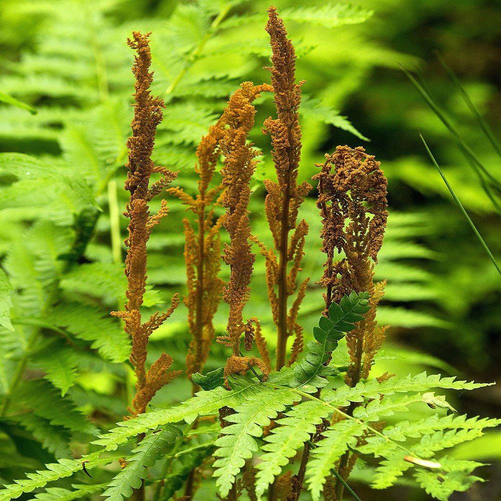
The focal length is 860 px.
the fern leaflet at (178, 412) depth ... 44.8 cm
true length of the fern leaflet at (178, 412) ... 9.0 cm
